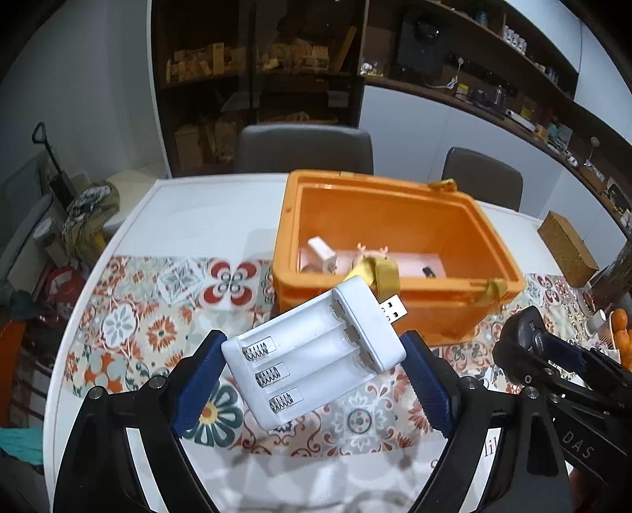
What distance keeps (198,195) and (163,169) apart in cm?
92.2

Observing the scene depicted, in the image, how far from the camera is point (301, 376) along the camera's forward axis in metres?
0.104

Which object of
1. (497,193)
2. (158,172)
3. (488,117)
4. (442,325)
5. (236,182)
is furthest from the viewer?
(158,172)

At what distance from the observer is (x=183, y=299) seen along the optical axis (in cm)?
33.6

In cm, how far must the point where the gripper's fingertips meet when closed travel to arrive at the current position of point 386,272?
9.0

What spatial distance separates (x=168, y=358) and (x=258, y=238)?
0.848 ft

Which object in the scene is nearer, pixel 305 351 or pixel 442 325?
pixel 305 351

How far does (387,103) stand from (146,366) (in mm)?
1037

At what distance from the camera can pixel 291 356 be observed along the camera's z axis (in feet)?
0.355

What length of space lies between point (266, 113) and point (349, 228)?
0.954m

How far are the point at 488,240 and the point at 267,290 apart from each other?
33.5 centimetres

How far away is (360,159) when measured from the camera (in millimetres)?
614

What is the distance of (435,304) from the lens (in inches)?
8.65

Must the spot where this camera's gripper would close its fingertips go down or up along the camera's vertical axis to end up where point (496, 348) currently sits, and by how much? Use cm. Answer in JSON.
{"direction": "down", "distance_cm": 1.9}

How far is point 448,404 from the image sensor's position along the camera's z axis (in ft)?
0.212

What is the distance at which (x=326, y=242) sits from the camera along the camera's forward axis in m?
0.391

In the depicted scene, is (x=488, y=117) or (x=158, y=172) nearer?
(x=488, y=117)

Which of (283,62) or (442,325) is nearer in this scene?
(442,325)

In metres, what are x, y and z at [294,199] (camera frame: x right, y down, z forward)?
(-0.022, -0.078, 0.268)

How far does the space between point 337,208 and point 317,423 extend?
11.29 inches

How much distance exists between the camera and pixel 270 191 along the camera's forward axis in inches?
21.16

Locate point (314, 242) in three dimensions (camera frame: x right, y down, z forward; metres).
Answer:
(0.001, -0.038, 0.363)

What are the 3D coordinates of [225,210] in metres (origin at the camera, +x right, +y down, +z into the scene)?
(-0.186, -0.122, 0.481)

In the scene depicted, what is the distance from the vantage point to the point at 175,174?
99.8 cm

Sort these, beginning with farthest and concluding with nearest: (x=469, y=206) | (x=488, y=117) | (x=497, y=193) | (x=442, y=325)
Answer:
(x=488, y=117) → (x=497, y=193) → (x=469, y=206) → (x=442, y=325)

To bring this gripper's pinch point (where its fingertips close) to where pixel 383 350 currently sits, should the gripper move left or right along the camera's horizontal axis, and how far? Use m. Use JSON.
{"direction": "right", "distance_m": 0.032}

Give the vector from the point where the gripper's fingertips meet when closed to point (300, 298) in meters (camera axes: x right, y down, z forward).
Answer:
(-0.011, -0.009, 0.080)
